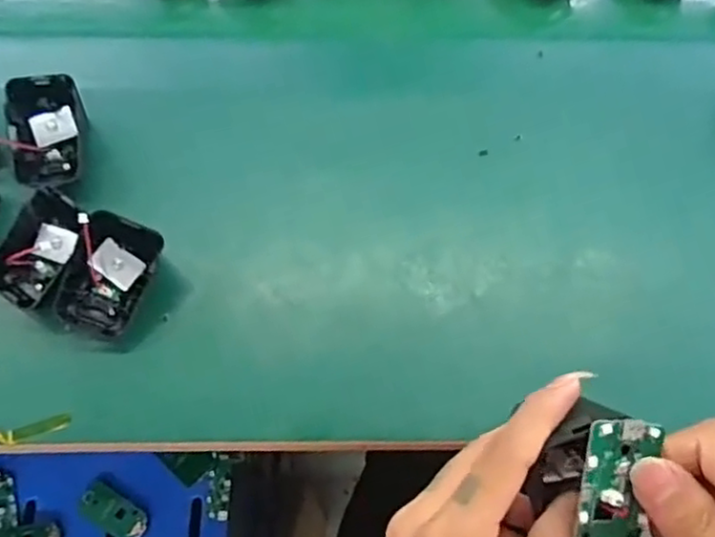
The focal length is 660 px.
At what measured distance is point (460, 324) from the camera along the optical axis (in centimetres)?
40.8

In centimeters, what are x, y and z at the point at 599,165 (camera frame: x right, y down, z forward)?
(16.6, -7.0, 45.0)

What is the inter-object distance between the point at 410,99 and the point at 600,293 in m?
0.193

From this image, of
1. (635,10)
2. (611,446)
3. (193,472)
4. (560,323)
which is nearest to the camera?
(611,446)

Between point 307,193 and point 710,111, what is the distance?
0.291 m

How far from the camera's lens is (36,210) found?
410mm

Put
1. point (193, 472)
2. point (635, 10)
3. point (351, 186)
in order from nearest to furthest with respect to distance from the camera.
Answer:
point (351, 186) → point (635, 10) → point (193, 472)

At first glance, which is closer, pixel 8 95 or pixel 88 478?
pixel 8 95

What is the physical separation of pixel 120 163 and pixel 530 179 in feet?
0.896

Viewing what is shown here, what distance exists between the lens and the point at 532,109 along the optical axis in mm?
474

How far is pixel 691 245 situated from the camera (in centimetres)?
42.7

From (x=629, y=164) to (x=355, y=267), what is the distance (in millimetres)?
200

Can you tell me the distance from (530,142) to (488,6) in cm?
14.1

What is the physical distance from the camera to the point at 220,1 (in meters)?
0.534

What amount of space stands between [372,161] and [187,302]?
6.08 inches

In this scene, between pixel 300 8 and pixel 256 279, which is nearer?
pixel 256 279

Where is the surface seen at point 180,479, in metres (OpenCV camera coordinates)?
(-0.155, 0.186, 0.584)

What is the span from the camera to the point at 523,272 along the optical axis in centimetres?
41.7

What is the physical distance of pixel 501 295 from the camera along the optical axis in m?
0.412

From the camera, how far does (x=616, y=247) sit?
0.421 m

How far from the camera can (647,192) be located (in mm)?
437

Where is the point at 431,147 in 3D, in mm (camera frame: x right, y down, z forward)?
(52, -83, 461)

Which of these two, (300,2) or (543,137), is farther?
(300,2)
